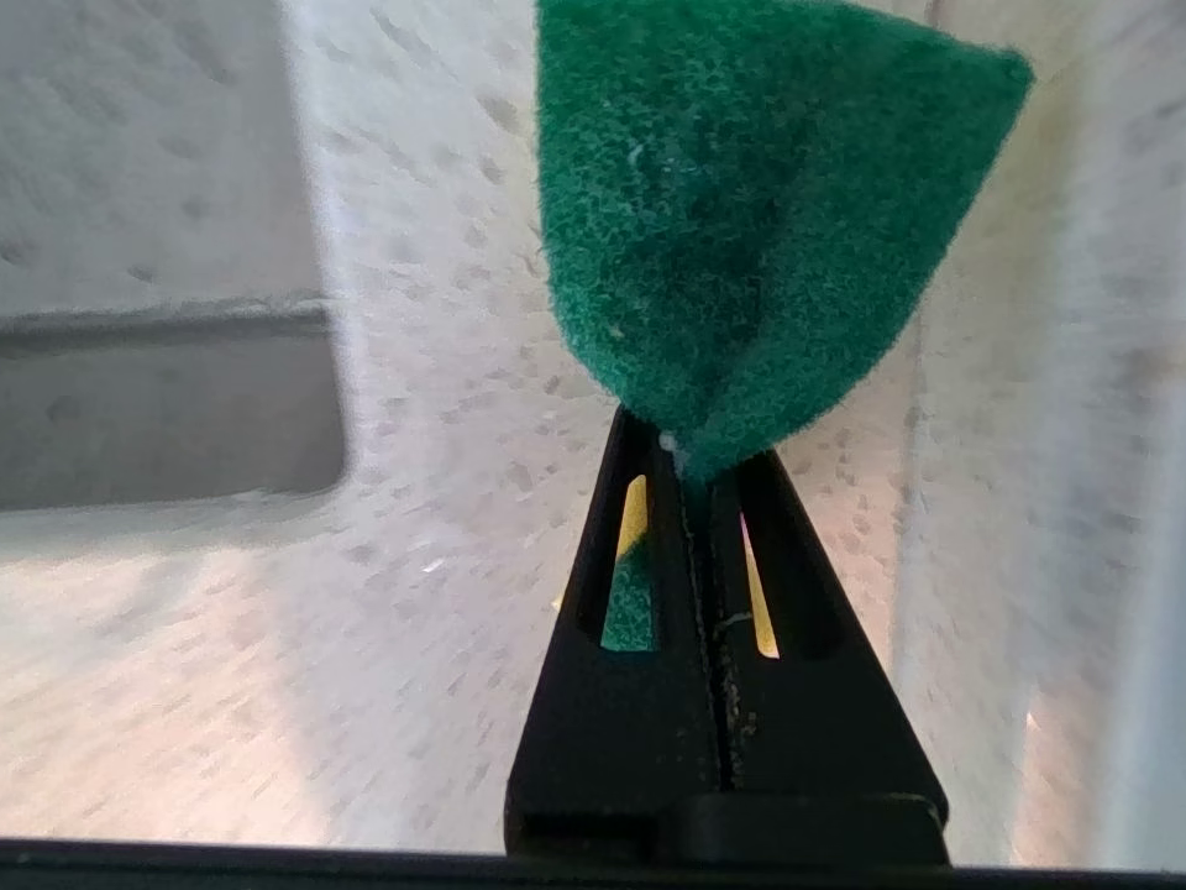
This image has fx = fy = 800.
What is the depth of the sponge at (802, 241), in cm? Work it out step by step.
Actual size ≈ 5.0 cm
Endpoints: (544, 241), (948, 241)
Size in the image = 948 - 544 = 404 px
Depth = focal length · actual size / size in the image = 800 · 5.0 / 404 = 9.9 cm
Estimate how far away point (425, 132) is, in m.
0.13
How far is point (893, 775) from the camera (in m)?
0.07
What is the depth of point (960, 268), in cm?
12.6
